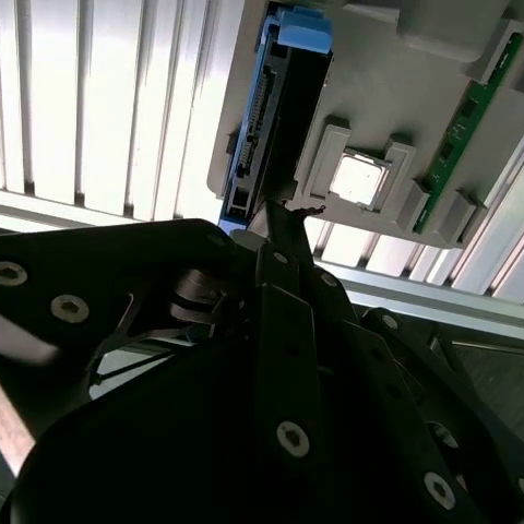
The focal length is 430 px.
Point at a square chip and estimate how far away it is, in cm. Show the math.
Pixel: (353, 179)
Opposite edges: (350, 201), (367, 158)
Size in pixels = sqrt((367 - 350)^2 + (201 - 158)^2) = 46 px
Physical size ≈ 3.2 cm
Distance = focal length * physical size / size in pixels = 430 * 3.2 / 46 = 29.9 cm
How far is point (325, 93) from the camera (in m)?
0.286
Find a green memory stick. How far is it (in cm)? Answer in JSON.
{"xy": [478, 107], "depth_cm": 26.6}
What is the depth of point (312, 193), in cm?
31.6
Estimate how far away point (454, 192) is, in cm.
31.9
